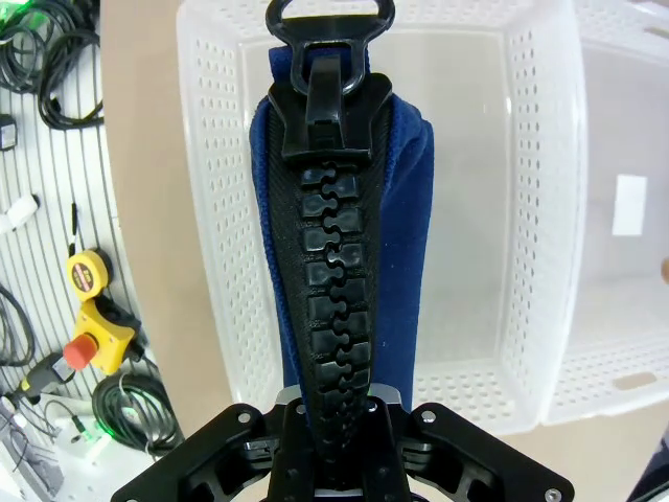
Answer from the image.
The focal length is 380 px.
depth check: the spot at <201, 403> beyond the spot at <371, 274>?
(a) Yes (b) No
(a) Yes
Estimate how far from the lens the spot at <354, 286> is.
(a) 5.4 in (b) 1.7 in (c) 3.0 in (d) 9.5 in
(c) 3.0 in
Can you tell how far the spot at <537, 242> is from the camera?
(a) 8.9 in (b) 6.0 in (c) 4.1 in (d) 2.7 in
(a) 8.9 in
